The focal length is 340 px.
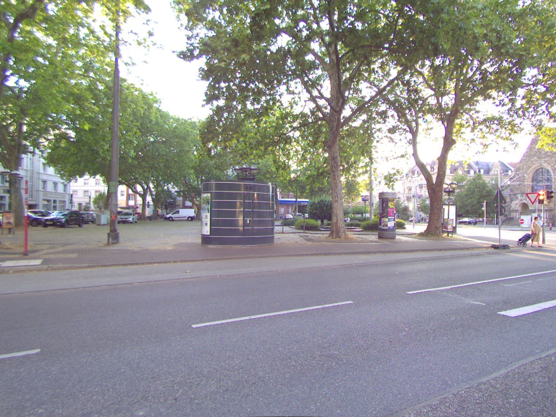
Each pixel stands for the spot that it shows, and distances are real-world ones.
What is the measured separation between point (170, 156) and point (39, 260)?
34.8 meters

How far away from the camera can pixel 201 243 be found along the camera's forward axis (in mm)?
14851

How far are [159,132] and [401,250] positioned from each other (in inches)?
1338

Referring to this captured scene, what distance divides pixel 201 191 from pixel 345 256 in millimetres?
6688

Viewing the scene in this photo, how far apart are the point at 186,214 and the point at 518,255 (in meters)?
49.6

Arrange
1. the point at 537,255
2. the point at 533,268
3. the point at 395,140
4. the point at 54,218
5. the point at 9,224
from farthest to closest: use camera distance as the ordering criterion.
the point at 395,140 → the point at 54,218 → the point at 9,224 → the point at 537,255 → the point at 533,268

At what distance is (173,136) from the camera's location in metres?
42.4

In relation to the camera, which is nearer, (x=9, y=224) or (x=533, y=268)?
(x=533, y=268)

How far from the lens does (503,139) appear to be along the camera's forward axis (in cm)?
2469

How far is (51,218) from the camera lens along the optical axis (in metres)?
28.8

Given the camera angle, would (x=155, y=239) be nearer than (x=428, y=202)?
Yes

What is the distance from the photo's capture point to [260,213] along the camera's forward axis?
15.2 meters

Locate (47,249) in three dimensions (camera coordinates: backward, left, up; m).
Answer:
(-12.55, 8.30, -1.41)

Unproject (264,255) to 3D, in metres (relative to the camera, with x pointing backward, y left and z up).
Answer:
(-13.03, 0.49, -1.73)

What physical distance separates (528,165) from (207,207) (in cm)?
8430

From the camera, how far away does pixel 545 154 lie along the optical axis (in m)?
70.1

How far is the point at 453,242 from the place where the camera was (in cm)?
1747

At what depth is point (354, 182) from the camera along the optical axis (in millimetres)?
59479

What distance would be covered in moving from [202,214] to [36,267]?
6.22 meters

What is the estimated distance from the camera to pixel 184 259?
11.9 m

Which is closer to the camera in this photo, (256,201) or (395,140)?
(256,201)

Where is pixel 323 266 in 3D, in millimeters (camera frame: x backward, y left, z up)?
(-10715, -1441, -1741)

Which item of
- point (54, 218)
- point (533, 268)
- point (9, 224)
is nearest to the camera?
point (533, 268)
